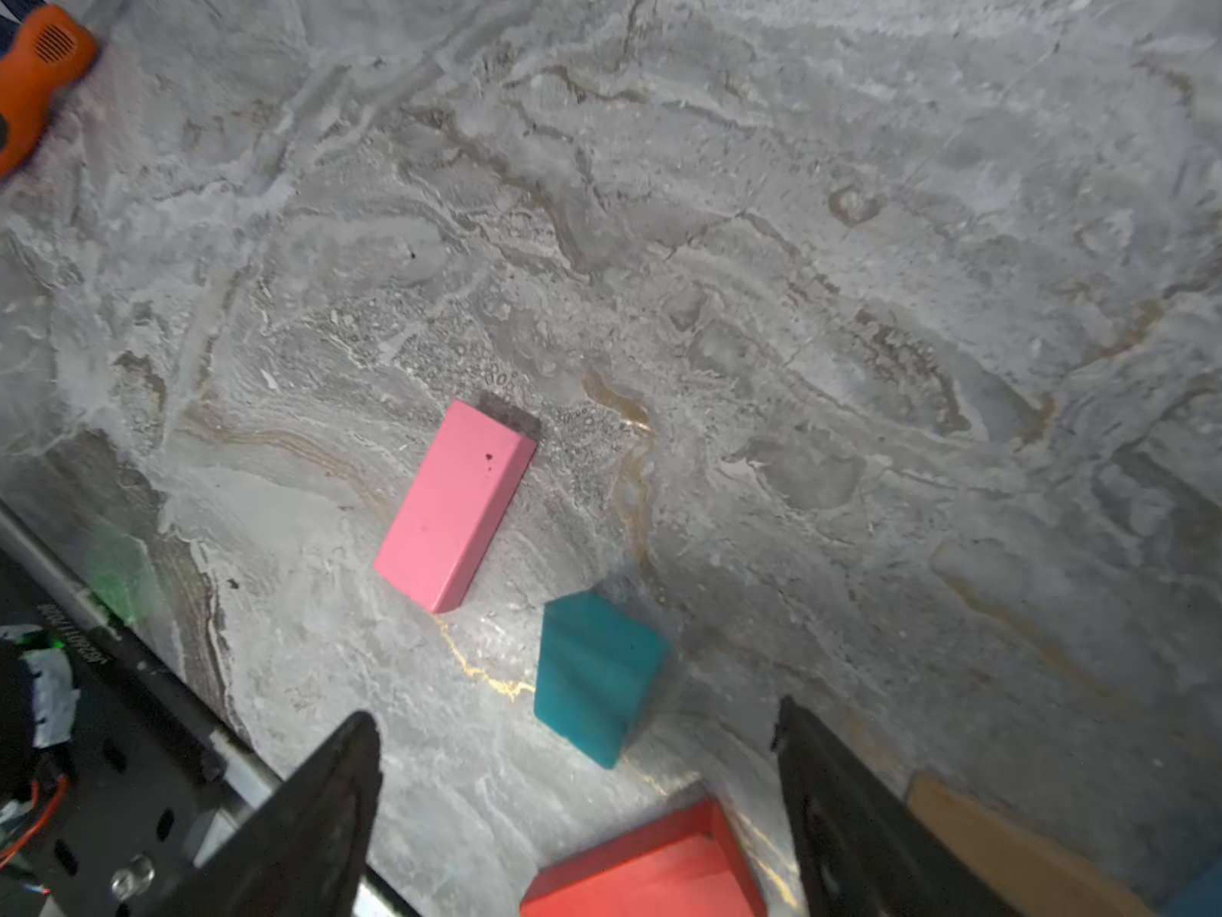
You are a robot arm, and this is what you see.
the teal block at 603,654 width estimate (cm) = 3
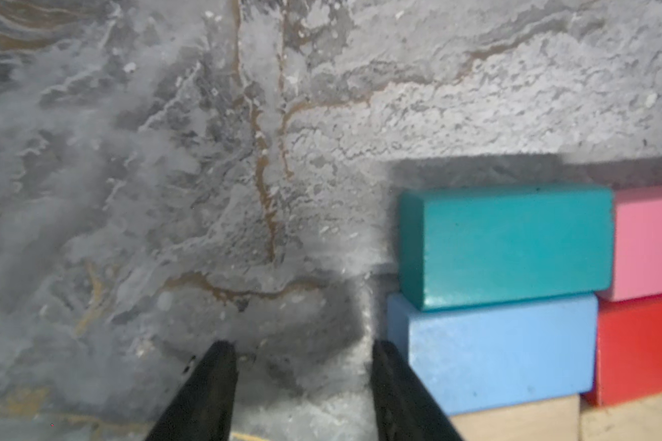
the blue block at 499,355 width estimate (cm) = 3
